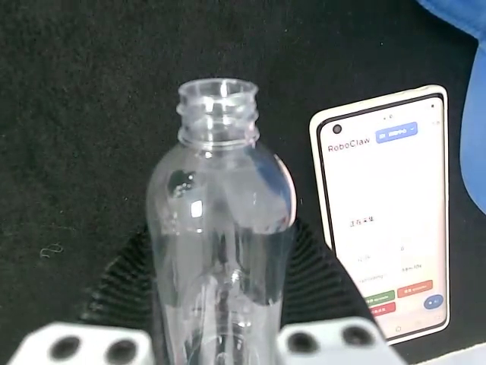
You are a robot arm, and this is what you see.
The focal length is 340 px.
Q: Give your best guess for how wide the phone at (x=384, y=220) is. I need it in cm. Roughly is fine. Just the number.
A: 8
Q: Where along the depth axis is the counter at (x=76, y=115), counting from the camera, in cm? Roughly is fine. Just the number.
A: 17
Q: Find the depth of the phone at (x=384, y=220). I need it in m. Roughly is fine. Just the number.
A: 0.21
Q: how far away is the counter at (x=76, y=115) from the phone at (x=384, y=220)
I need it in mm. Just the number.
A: 181
